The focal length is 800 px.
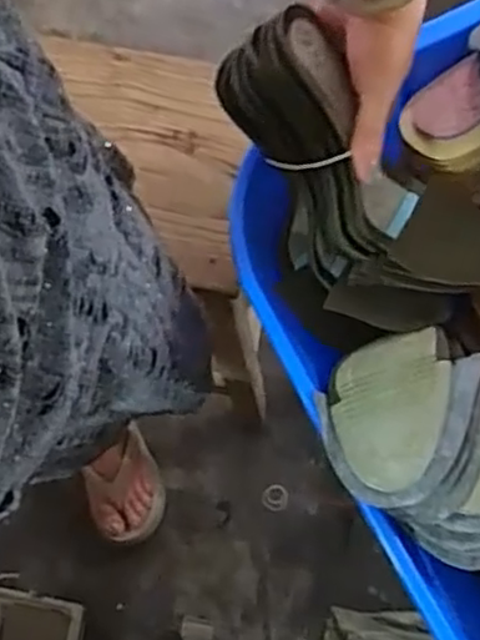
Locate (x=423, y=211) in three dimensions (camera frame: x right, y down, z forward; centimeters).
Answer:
(13.8, -8.1, 60.2)

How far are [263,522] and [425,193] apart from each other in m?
0.799

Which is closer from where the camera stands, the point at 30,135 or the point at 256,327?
the point at 30,135

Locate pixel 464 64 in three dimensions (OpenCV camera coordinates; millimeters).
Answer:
(175, -198, 624)

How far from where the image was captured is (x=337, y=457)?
548mm

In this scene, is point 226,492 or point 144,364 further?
point 226,492

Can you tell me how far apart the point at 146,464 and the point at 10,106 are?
0.979 meters

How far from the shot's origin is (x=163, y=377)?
1.967 feet

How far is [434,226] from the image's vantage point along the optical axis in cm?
59.7

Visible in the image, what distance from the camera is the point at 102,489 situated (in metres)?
1.224

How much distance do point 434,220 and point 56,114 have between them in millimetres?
304

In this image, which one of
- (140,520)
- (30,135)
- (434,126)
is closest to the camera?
(30,135)

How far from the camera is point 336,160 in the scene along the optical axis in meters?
0.537

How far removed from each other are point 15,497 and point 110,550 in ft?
2.855

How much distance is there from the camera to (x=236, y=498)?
1292mm

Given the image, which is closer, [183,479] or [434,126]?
[434,126]

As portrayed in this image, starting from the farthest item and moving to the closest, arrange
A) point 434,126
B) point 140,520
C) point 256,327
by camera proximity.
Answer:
point 140,520 → point 256,327 → point 434,126

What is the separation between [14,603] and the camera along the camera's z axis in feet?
3.965

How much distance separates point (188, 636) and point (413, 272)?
0.781 metres

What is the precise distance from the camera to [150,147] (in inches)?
31.06

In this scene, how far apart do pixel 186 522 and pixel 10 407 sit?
0.977 m

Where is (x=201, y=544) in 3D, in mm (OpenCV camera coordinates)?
(-62, 360, 1279)

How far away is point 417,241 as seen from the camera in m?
0.579
